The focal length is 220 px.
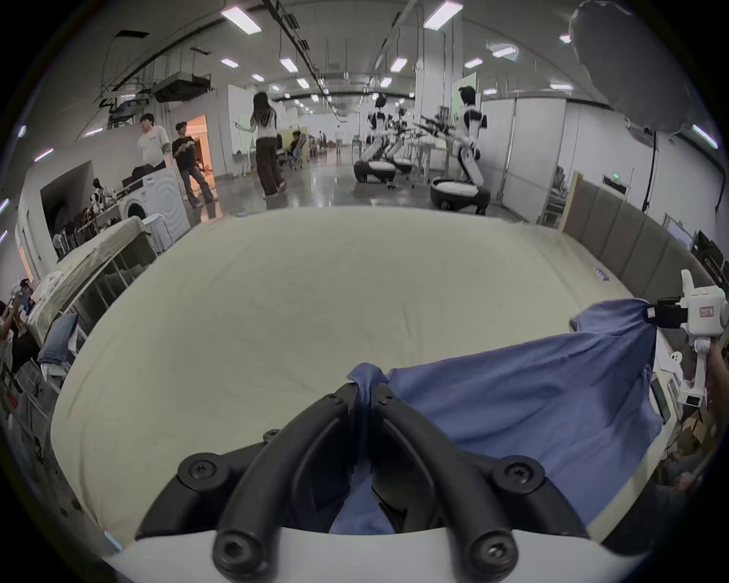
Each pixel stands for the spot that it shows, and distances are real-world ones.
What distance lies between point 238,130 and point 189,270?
7184mm

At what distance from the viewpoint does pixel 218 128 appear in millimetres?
4131

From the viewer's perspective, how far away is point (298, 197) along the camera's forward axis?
9.419 ft

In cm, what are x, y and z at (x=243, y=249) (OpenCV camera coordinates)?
(-36.4, -12.9, 57.4)

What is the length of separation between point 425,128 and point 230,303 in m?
2.743

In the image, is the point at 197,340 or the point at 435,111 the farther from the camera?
the point at 435,111

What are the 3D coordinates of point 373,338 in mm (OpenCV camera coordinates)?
(13, 72, 335)

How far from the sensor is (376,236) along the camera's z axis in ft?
2.063

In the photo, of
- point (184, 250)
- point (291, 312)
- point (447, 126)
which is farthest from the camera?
point (447, 126)

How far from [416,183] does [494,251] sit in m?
3.576

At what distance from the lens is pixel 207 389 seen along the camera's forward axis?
0.244m

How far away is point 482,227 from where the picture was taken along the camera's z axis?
75.6 centimetres

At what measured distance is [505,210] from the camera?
2704mm

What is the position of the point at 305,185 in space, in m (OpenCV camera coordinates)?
(-1.073, -1.919, 3.476)

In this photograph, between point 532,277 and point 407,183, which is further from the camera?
point 407,183

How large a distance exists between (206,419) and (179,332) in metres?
0.213

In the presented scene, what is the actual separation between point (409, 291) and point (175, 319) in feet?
1.682

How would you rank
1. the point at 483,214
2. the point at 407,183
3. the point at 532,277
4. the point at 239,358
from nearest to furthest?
the point at 239,358 < the point at 532,277 < the point at 483,214 < the point at 407,183

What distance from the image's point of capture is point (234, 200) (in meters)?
3.062

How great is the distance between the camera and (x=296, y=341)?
32.6 cm

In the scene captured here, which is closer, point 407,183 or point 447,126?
point 447,126

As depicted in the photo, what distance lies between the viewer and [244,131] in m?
4.827

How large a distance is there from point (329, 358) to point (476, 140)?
2553 mm
